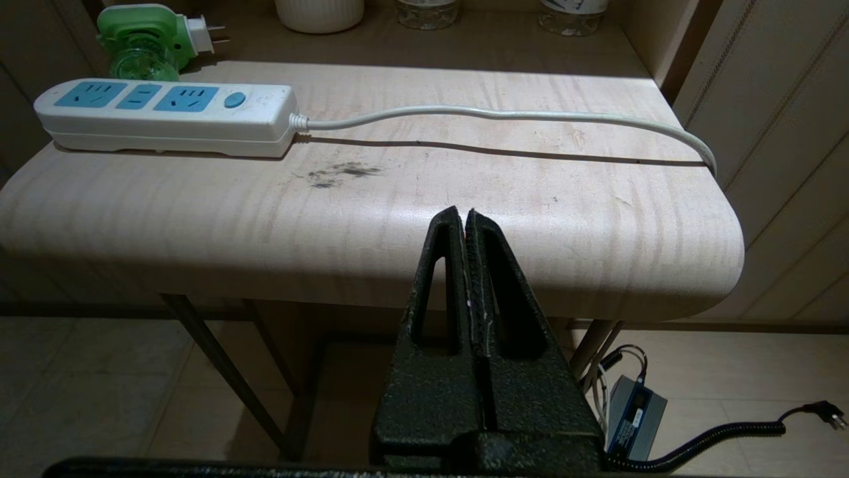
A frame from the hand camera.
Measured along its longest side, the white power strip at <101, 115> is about 17 centimeters.
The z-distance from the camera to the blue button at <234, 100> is 30 centimeters.
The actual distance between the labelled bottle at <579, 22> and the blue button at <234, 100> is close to 36 centimeters.
